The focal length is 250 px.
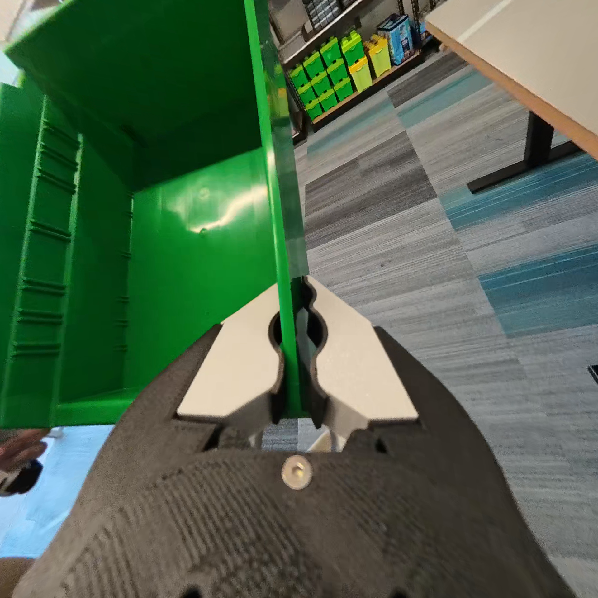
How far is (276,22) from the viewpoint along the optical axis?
270.0cm

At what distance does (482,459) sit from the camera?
0.06m

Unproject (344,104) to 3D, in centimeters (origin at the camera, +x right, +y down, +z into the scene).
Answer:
(49.2, -212.9, 274.2)

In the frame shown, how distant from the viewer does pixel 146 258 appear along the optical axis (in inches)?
9.57

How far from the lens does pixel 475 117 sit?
65.74 inches

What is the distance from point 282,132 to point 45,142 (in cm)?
20.9

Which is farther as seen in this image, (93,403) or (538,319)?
(538,319)

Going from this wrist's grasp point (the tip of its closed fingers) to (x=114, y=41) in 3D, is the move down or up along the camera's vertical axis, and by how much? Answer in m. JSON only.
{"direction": "up", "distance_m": 0.187}

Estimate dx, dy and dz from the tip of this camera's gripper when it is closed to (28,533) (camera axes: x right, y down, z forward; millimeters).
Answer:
(-2040, 1784, 1742)

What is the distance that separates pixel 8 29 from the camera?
9.188 ft

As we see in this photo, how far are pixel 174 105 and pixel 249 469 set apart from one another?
0.31 m

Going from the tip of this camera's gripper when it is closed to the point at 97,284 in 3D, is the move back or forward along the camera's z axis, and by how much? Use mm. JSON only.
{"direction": "forward", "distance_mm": 66}

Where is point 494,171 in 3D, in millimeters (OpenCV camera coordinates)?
(1071, -700, 1378)

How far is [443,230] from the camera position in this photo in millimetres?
1356

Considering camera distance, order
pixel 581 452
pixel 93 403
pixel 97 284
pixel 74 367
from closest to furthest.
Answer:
pixel 93 403 < pixel 74 367 < pixel 97 284 < pixel 581 452

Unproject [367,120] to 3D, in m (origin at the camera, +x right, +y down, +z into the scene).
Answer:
(0.664, -1.740, 2.448)

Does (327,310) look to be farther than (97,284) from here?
No

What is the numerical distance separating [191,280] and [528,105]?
71.1cm

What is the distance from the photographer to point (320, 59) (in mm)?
2536

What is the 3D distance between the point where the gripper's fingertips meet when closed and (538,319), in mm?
1193

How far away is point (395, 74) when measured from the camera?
2.57 m

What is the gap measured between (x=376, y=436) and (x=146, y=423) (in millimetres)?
56

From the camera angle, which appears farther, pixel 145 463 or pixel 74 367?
pixel 74 367

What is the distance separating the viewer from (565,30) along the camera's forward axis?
511 mm

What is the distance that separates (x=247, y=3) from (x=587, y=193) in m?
1.61

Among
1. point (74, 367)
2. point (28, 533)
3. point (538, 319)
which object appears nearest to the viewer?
point (74, 367)

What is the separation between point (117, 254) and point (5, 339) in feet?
0.34
